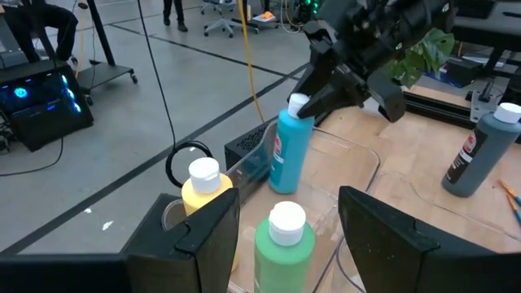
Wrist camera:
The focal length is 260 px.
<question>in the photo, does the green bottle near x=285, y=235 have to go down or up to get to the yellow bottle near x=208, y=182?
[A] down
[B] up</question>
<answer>[B]</answer>
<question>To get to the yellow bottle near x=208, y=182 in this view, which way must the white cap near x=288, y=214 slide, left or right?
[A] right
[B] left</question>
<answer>[B]</answer>
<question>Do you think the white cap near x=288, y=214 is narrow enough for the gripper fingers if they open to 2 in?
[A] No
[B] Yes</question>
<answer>[B]</answer>
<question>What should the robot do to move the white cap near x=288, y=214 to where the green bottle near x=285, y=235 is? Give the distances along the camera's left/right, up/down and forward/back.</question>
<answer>0.1 in to the left / 0.6 in down / 0.2 in back</answer>
